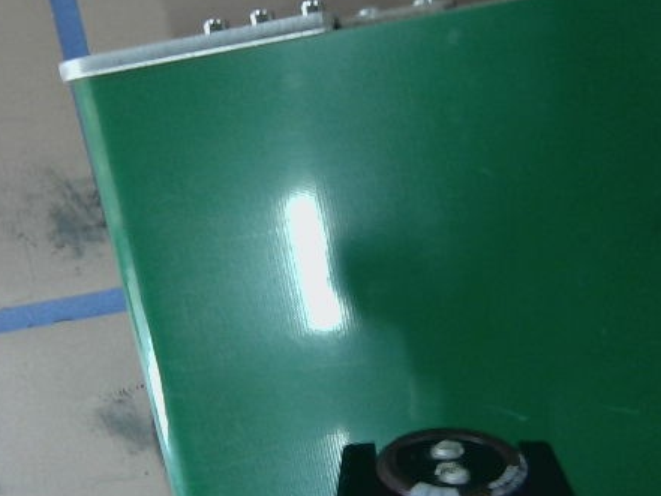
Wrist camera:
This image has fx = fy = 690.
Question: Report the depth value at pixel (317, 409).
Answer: 8.6 inches

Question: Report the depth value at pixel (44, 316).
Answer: 11.9 inches

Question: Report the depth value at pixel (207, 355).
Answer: 8.6 inches

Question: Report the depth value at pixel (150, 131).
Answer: 8.1 inches

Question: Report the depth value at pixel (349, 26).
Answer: 7.6 inches

